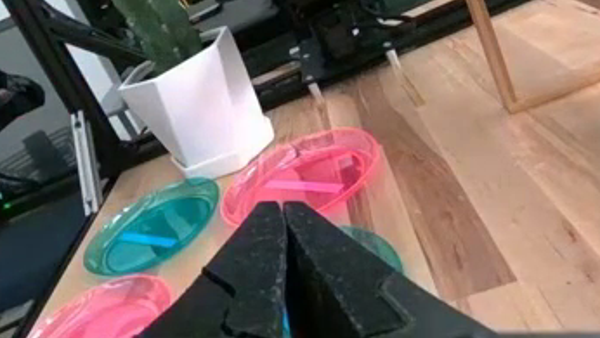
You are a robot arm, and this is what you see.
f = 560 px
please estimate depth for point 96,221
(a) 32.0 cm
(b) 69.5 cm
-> (b)
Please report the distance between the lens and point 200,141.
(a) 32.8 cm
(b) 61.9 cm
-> (b)
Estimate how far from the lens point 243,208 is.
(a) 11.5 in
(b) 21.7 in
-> (b)
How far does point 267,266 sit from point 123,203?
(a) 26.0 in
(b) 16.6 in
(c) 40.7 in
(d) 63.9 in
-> (a)
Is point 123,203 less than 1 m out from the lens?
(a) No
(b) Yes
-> (b)
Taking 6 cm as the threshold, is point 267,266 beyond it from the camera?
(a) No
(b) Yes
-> (b)
